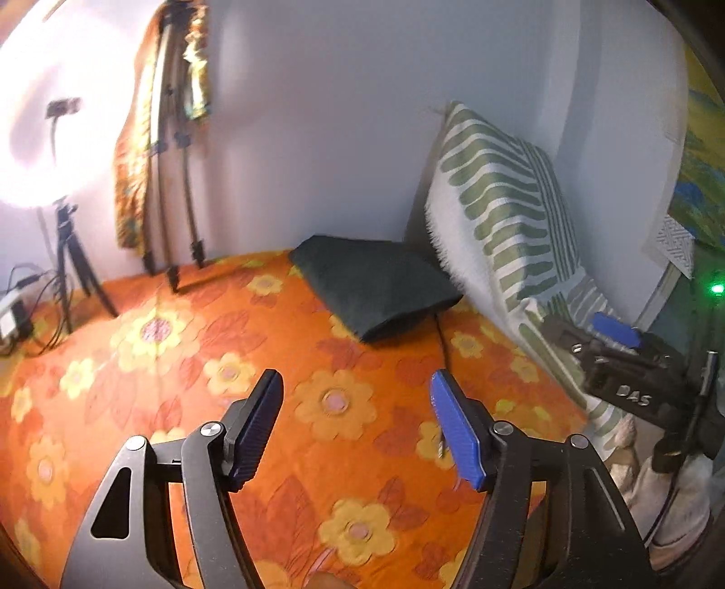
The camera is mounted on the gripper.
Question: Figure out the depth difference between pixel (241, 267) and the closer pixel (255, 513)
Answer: Approx. 31.3 centimeters.

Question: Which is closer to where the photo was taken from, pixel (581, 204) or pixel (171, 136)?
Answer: Pixel (171, 136).

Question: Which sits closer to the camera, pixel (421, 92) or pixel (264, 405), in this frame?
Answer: Pixel (264, 405).

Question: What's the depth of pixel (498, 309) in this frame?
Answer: Approx. 54.9 centimeters.

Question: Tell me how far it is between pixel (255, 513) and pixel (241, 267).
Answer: Approx. 42.8 centimeters.

